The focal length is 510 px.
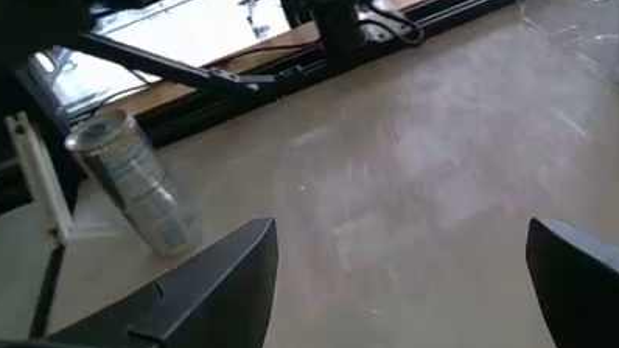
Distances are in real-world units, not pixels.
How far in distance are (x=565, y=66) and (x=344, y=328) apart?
353 mm

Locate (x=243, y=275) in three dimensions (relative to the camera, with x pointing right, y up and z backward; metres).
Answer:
(-0.011, -0.017, -0.086)

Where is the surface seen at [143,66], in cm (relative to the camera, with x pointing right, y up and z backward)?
(-18.1, 12.1, -57.4)

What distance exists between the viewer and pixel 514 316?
32.7cm

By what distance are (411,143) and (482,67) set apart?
14.0cm

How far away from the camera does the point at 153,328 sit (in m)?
0.064

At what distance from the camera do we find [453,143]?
0.468 metres

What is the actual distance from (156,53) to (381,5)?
0.945 ft

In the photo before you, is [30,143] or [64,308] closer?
[64,308]

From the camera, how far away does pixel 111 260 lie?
0.512 meters

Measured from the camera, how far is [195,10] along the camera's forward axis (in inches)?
115.01

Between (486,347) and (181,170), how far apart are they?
0.389m

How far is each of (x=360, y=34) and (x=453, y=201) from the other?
0.282 meters

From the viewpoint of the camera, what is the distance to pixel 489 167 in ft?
1.413

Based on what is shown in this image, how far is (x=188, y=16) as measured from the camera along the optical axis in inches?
113.18

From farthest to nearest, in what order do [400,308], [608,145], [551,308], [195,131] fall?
[195,131] > [608,145] > [400,308] > [551,308]

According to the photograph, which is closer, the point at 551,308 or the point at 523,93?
the point at 551,308

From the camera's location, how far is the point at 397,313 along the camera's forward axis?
0.360 m

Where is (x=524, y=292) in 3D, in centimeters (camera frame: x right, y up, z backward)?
(14.8, -8.2, -33.6)

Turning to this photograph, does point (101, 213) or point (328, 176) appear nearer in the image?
point (328, 176)

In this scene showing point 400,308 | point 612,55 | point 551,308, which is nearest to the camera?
point 551,308

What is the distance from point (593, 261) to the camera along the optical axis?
0.077 meters

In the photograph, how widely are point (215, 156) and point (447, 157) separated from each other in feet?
0.872
